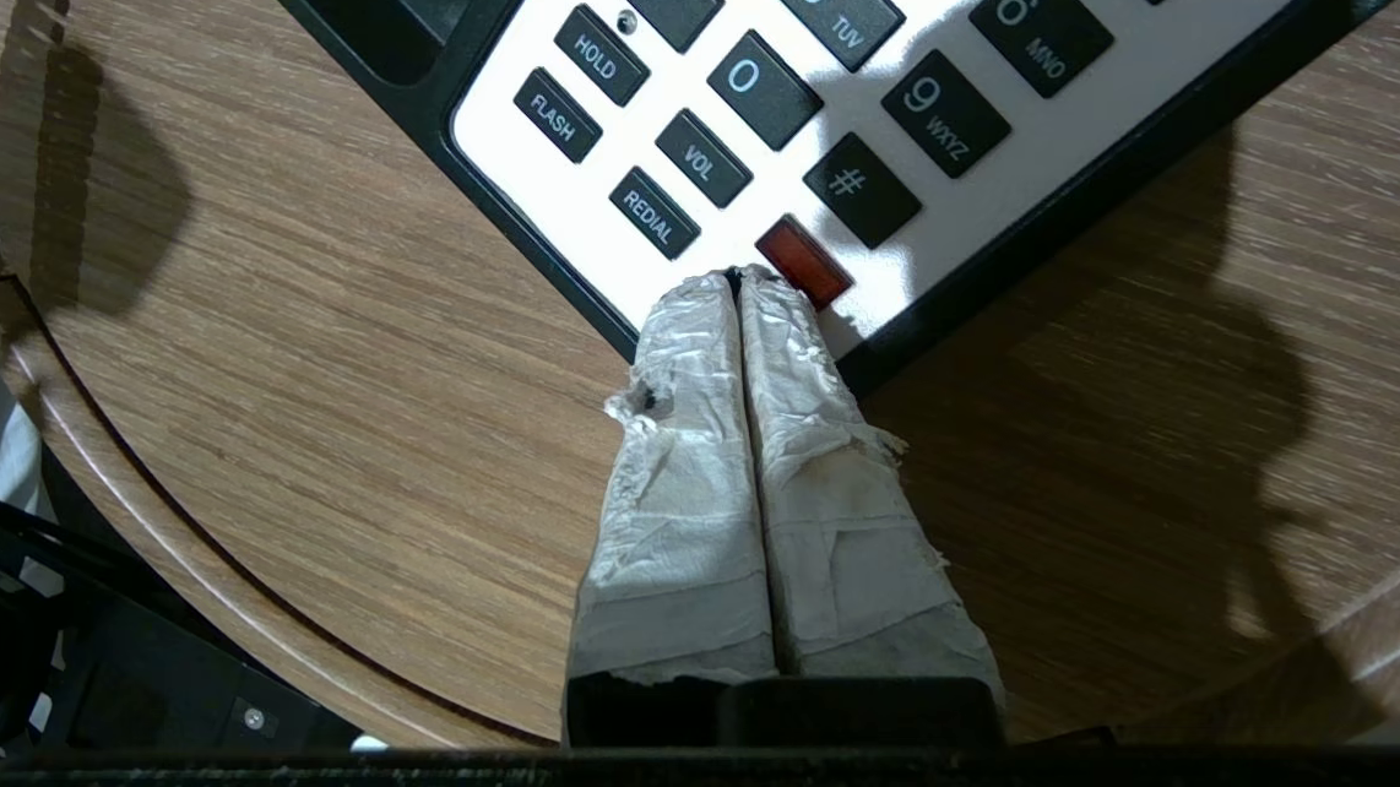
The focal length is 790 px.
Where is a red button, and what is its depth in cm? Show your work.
Pixel: (790, 249)
Edge pixels: (771, 229), (835, 297)
Apparent size = √((835 − 771)² + (297 − 229)²) = 93 px
Real size ≈ 1.4 cm
Depth = focal length × real size / apparent size = 790 × 1.4 / 93 = 11.9 cm
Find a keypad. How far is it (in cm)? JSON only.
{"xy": [850, 16], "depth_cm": 10.1}
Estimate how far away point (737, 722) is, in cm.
6.3
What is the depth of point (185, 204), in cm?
18.8
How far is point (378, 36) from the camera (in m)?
0.13
